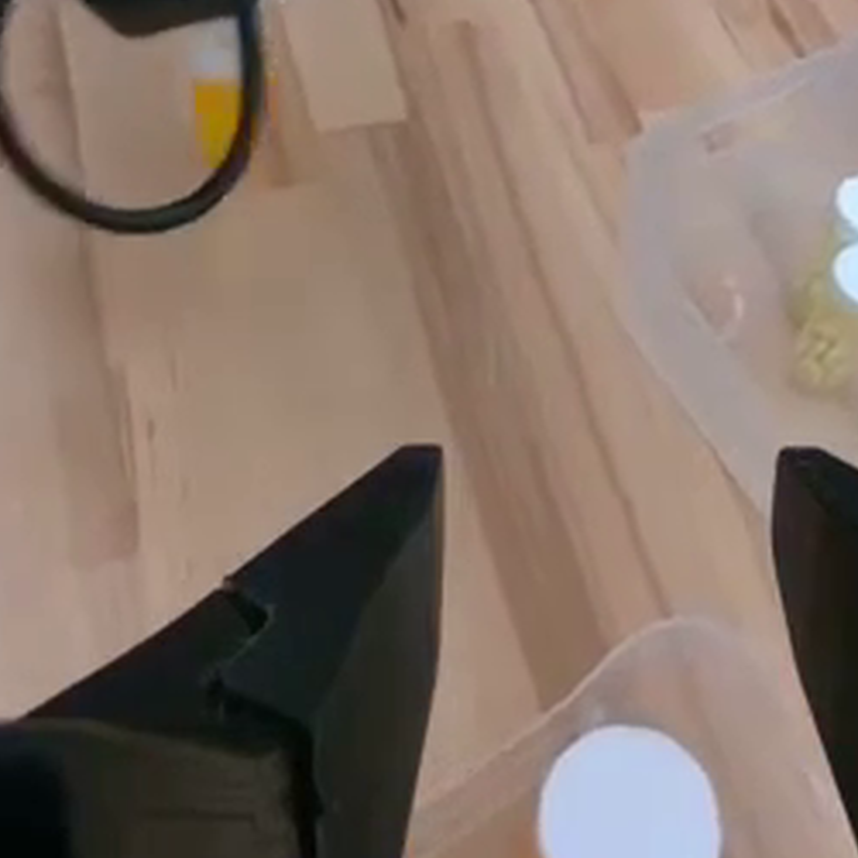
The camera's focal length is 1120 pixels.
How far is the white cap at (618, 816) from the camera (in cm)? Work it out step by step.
Real span: about 4.3 cm
Edges: (540, 816), (719, 816)
Apparent span = 719 - 540 = 179 px
Depth = focal length * real span / apparent span = 1120 * 4.3 / 179 = 26.9 cm
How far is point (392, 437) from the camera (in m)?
0.392
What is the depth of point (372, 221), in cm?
44.2
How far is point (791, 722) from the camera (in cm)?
35.6
